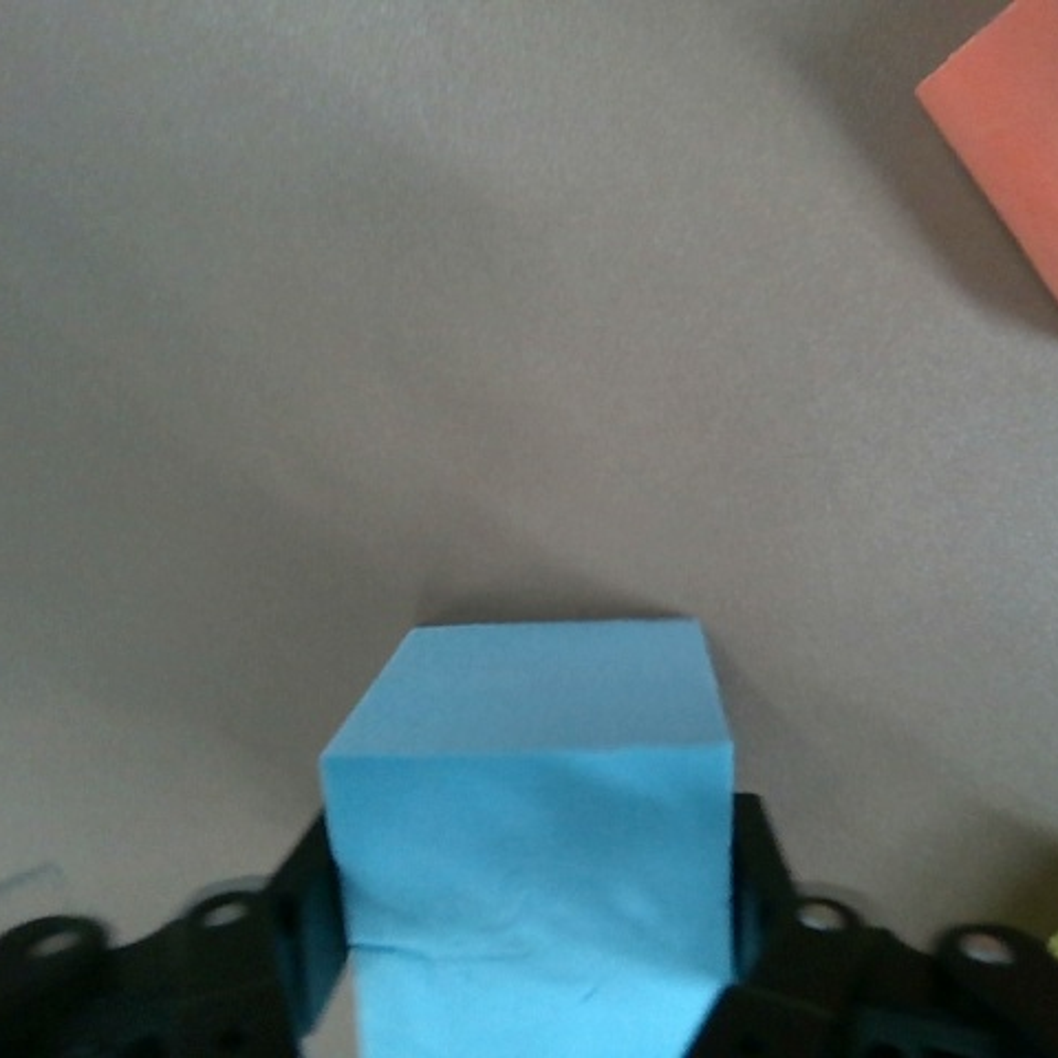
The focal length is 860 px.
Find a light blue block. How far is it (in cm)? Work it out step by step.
Location: (532, 776)
Endpoints: (331, 838), (730, 838)
Size in pixels = 730 - 331 = 399 px
Actual size: about 5.9 cm
Depth = focal length * actual size / size in pixels = 860 * 5.9 / 399 = 12.7 cm
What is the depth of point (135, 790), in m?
0.189
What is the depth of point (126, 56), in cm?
15.5
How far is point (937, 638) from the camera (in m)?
0.177
